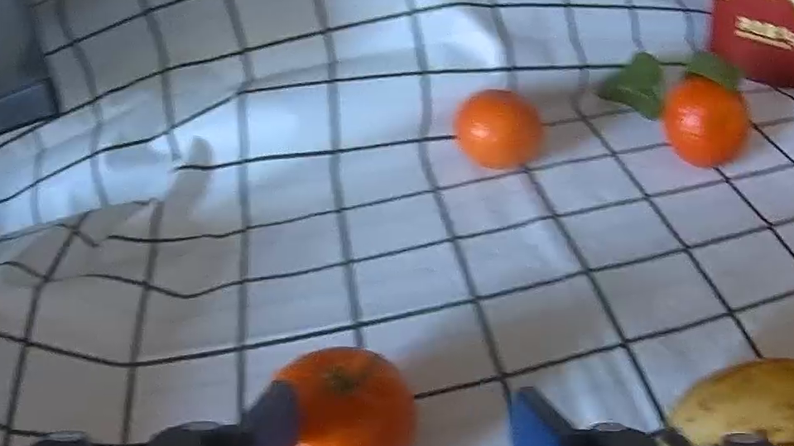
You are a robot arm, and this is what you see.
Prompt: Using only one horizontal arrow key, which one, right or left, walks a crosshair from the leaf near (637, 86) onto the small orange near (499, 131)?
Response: left

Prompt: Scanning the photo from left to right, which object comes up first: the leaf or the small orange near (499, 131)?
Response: the small orange

